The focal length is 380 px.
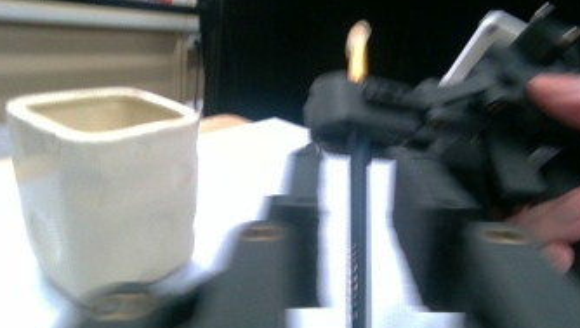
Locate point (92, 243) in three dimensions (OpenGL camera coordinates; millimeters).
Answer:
(-103, -42, -205)

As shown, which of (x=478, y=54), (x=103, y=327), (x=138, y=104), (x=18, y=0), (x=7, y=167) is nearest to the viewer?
(x=103, y=327)

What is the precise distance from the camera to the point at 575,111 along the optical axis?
0.125 meters

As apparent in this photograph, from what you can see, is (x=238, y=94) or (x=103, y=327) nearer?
(x=103, y=327)

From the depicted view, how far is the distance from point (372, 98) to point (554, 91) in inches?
2.55

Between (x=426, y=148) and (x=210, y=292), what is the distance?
0.369 ft

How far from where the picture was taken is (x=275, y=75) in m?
1.434

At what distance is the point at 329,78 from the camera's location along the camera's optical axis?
5.69 inches

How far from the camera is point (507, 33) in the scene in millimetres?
187

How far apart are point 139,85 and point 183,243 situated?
5.364 ft

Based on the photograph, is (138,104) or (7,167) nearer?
(138,104)

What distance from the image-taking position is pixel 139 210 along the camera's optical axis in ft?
0.703

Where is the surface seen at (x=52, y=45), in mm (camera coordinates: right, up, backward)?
(-842, 421, -1419)

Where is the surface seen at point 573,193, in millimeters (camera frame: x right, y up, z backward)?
(100, -10, -124)

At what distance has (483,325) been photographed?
0.062 metres

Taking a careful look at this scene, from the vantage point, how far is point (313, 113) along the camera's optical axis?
0.469ft

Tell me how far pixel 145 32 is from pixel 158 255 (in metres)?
1.620

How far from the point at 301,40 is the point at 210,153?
98.1 cm

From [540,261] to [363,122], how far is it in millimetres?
80

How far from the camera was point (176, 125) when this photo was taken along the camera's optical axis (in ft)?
0.716

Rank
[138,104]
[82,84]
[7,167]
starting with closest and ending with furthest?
1. [138,104]
2. [7,167]
3. [82,84]

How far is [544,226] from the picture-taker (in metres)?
0.129

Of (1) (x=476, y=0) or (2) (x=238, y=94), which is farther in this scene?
(2) (x=238, y=94)
